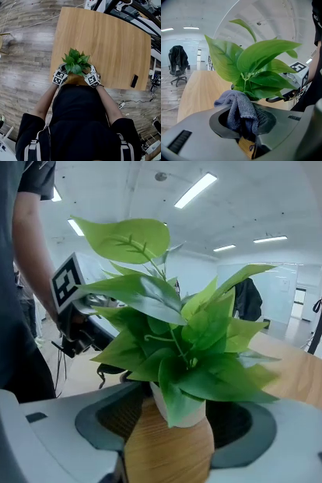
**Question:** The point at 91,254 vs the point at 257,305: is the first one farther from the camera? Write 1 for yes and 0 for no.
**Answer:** 1

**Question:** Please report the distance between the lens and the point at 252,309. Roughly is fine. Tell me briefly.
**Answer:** The point at 252,309 sits 1.4 metres from the camera.

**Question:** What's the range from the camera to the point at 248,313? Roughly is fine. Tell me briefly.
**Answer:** The point at 248,313 has a depth from the camera of 1.4 metres.

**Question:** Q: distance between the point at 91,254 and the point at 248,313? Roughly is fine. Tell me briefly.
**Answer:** The straight-line distance between the point at 91,254 and the point at 248,313 is 5.2 metres.

